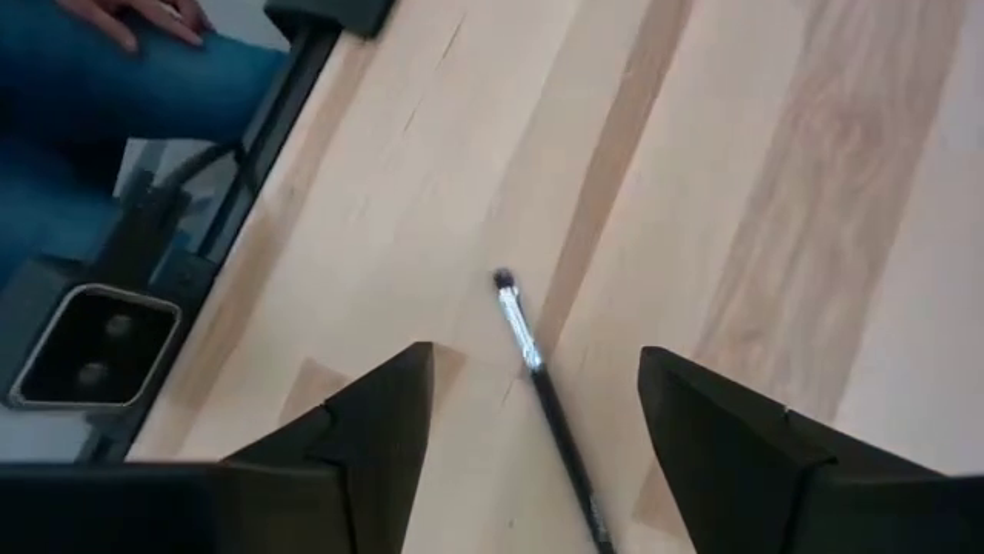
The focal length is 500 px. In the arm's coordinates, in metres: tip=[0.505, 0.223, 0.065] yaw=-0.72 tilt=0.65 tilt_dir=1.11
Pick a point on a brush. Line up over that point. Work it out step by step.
Brush: pixel (541, 387)
Where the gripper would land: (560, 383)
Offset right in the picture ≈ -0.006 m
Offset up in the picture ≈ -0.002 m
Picture right, in the arm's axes = (cos(yaw), sin(yaw)) = (cos(-0.72), sin(-0.72)) = (0.752, -0.659)
Picture up, in the arm's axes = (-sin(yaw), cos(yaw)) = (0.659, 0.752)
Move = offset right · picture right + offset up · picture up = -0.006 · (0.752, -0.659) + (-0.002) · (0.659, 0.752) = (-0.006, 0.002) m
Goal = tip + move = (0.505, 0.223) + (-0.006, 0.002) = (0.499, 0.225) m
Distance to move = √((-0.006)² + 0.002²) = 0.006 m
Lined up before moving (within 0.02 m)? 0.006 < 0.02, so yes
